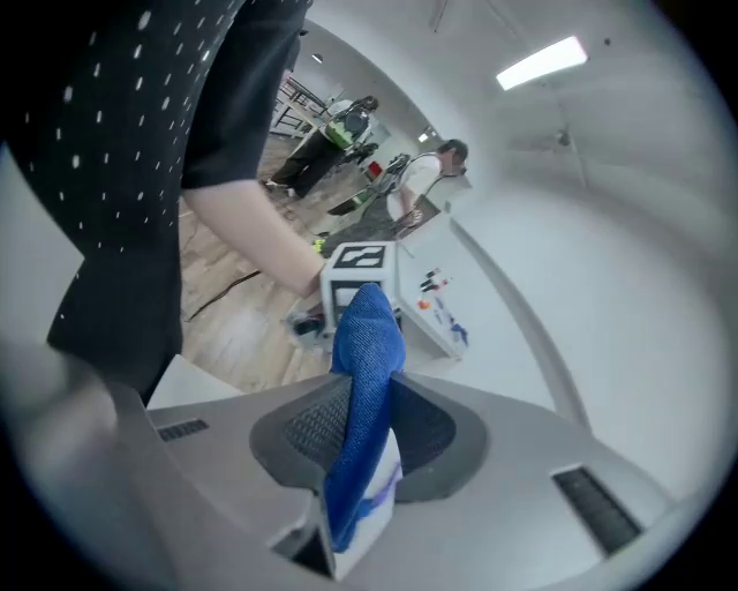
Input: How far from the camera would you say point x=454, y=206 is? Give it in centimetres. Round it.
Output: 299
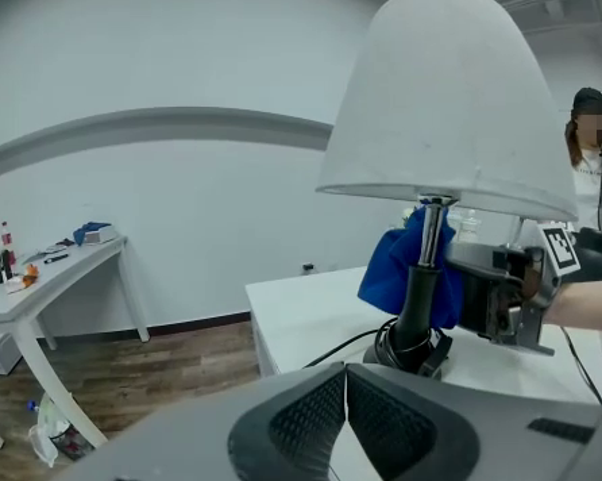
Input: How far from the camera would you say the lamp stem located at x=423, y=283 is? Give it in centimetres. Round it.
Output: 16
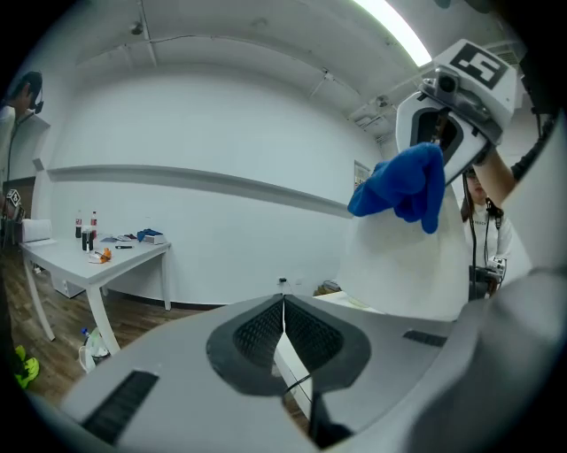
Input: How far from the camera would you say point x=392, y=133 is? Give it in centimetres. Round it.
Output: 180
